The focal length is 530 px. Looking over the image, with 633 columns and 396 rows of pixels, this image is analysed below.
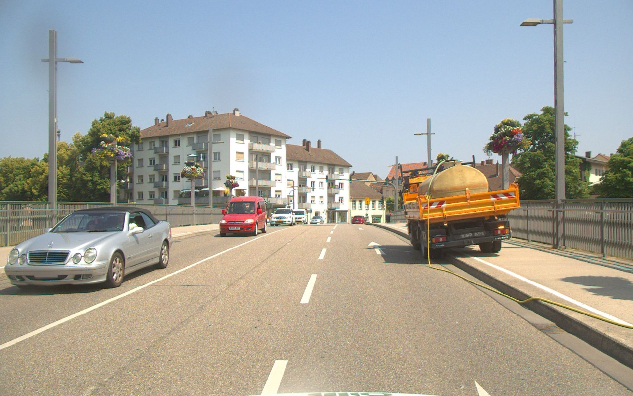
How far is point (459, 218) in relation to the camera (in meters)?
13.1

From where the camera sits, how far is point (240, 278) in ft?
33.1

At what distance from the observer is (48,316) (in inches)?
274

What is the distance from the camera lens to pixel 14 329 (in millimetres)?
6408

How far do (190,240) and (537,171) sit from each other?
4517cm

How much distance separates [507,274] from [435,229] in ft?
11.2

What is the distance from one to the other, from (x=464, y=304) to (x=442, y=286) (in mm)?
1647

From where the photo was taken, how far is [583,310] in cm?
662

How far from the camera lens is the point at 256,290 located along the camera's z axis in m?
8.95

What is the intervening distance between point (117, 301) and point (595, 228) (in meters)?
10.7

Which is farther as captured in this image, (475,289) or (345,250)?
(345,250)

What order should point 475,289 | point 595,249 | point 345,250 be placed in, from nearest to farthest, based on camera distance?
point 475,289 < point 595,249 < point 345,250

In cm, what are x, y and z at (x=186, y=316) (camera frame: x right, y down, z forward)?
(-174, 149, 686)

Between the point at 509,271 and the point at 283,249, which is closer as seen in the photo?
the point at 509,271

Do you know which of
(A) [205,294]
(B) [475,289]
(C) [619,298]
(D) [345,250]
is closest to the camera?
(C) [619,298]

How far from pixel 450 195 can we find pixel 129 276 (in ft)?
25.2

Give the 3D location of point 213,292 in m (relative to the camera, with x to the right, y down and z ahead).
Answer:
(-1.74, 1.50, 8.57)

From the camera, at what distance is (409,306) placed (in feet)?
24.7

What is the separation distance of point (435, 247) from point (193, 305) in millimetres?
7105

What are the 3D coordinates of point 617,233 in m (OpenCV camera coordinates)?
(6.52, 0.81, 11.73)

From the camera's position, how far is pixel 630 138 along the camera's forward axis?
5983 centimetres

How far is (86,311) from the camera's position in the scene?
23.8 feet

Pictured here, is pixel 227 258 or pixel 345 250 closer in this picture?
pixel 227 258
